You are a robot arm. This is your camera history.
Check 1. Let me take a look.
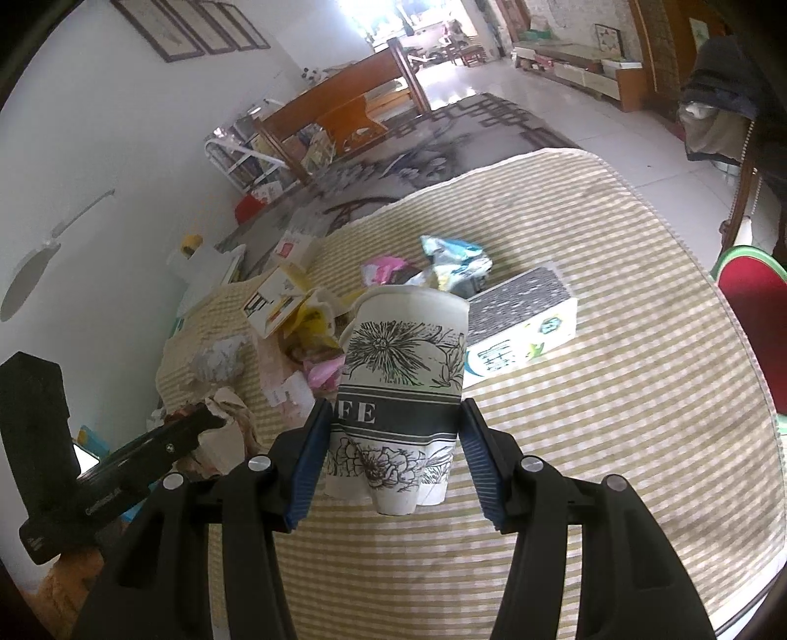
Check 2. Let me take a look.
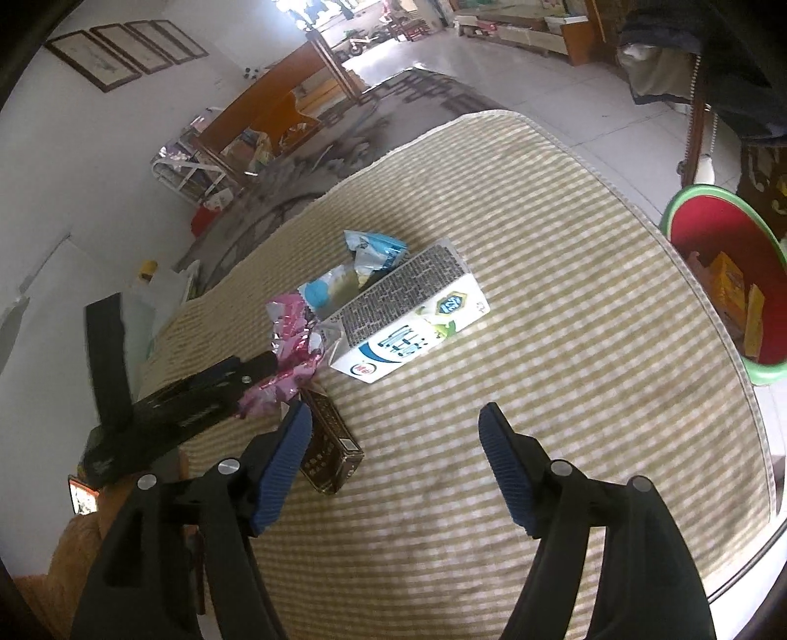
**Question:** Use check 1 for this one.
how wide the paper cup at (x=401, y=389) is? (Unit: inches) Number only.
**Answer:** 1.8

